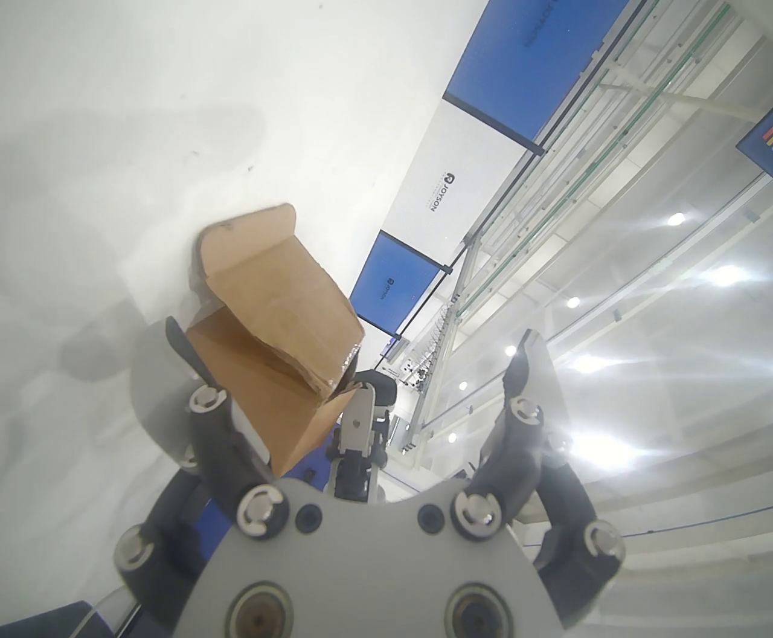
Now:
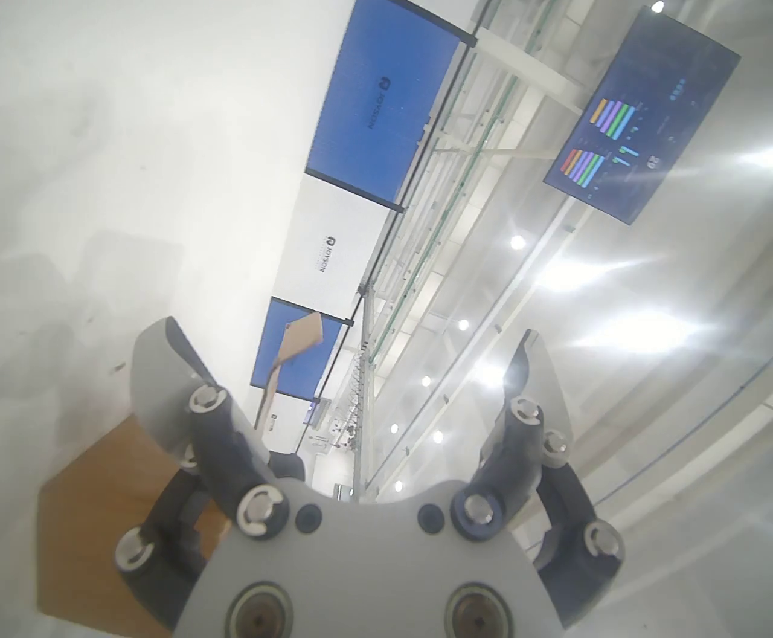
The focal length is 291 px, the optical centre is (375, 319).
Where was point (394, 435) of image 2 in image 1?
[462, 391]
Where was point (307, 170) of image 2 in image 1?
[445, 95]
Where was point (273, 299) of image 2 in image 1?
[381, 233]
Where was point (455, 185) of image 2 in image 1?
[616, 132]
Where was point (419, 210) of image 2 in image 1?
[560, 157]
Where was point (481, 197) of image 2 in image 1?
[646, 153]
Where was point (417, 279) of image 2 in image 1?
[534, 239]
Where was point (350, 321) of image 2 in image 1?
[448, 269]
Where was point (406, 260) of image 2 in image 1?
[527, 215]
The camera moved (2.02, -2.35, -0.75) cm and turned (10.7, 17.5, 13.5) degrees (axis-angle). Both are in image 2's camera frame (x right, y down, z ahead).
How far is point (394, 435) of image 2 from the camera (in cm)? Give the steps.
In image 1: (462, 391)
Lens distortion: small
Without the rotation = (462, 391) rotated by (-10.7, -17.5, -13.5) degrees = (394, 434)
Parallax in y = 434 - 435 = -1 px, too small to triangulate
Estimated depth ≈ 673.2 cm
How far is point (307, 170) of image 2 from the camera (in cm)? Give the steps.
In image 1: (445, 95)
Lens distortion: small
Without the rotation = (445, 95) rotated by (-10.7, -17.5, -13.5) degrees = (311, 172)
Parallax in x = 311 - 307 = 4 px, too small to triangulate
Estimated depth ≈ 277.2 cm
